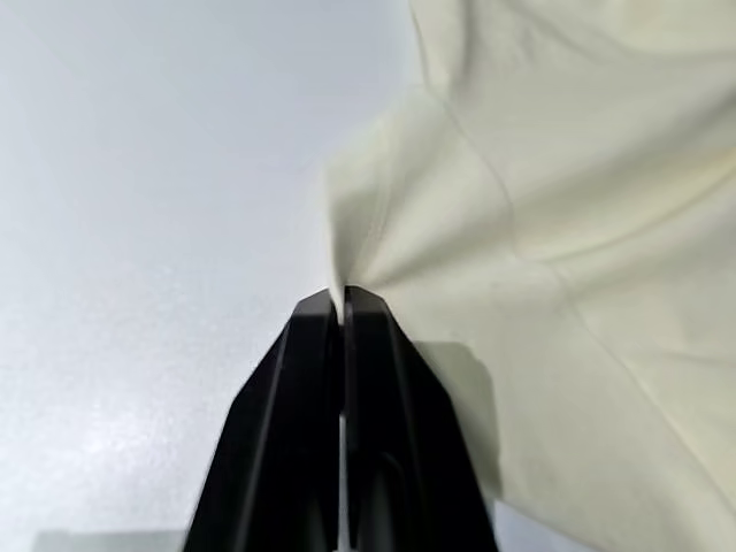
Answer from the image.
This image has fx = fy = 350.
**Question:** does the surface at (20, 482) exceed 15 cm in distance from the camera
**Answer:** no

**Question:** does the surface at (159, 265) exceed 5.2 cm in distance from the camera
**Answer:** yes

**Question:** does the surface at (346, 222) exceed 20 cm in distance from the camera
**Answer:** no

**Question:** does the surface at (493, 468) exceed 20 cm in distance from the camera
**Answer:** no

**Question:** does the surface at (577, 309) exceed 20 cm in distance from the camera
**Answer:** no

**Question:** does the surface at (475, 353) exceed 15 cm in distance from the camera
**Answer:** no

